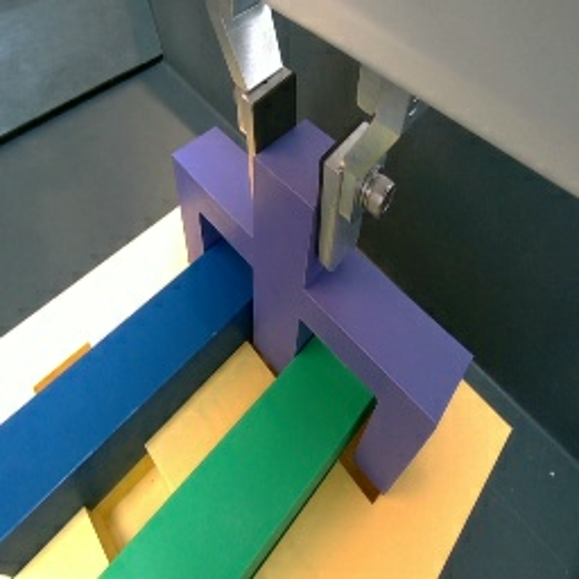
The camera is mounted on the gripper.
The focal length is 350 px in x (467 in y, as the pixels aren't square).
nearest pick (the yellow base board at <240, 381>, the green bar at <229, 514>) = The green bar
